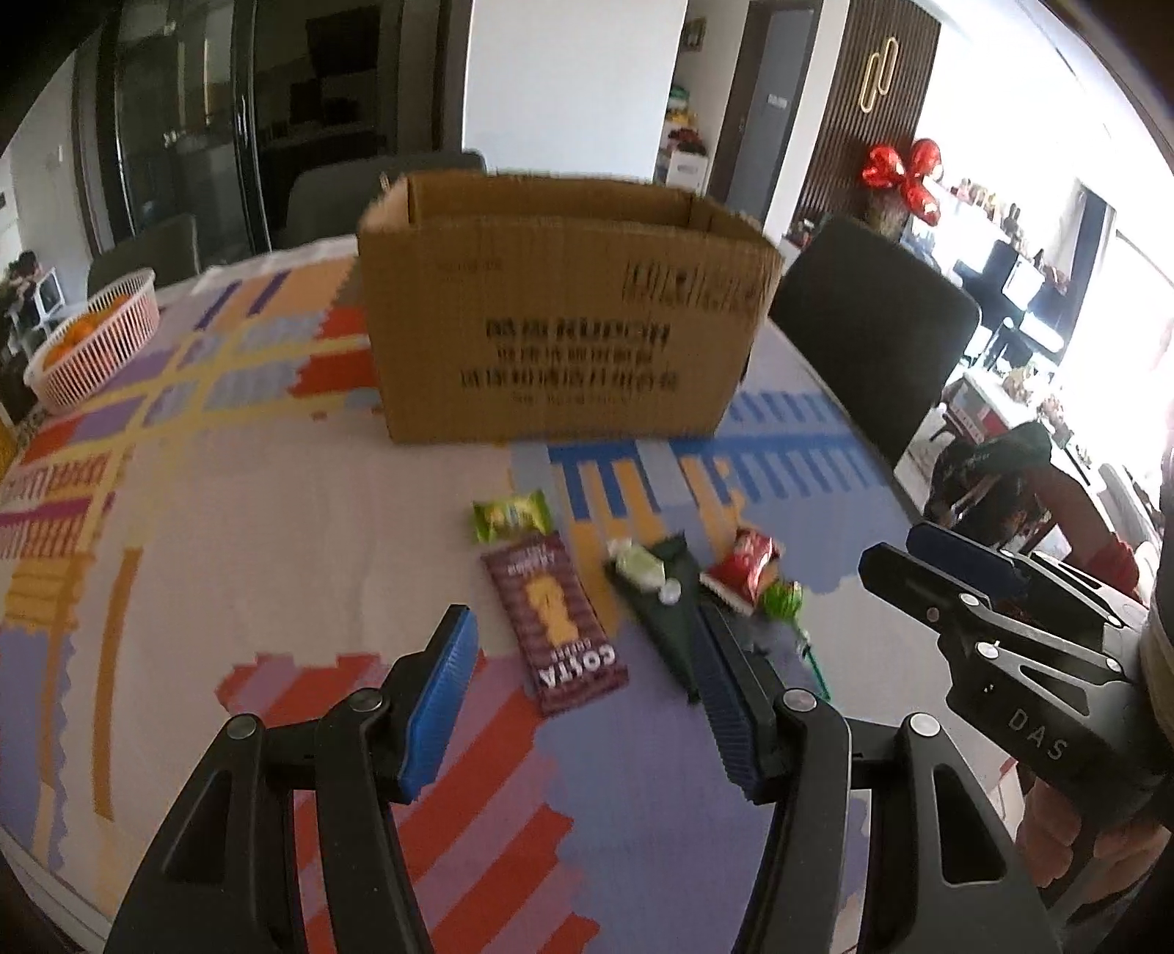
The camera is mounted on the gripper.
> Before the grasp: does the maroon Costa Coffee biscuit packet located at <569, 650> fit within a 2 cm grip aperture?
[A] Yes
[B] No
[B]
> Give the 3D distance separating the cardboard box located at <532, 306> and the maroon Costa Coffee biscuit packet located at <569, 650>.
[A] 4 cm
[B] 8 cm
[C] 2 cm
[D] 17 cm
[D]
